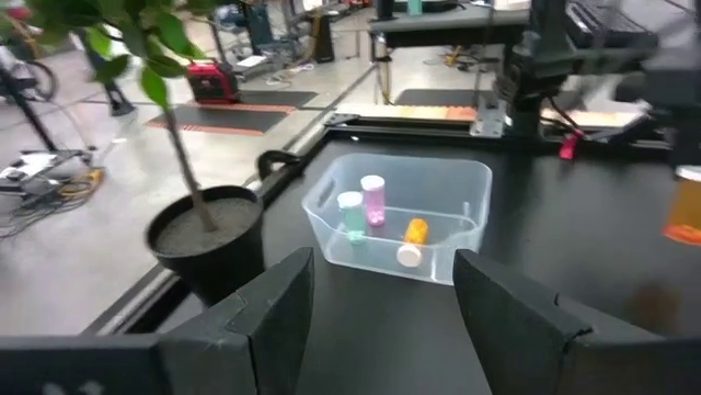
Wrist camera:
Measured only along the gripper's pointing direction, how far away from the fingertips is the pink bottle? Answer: 329 mm
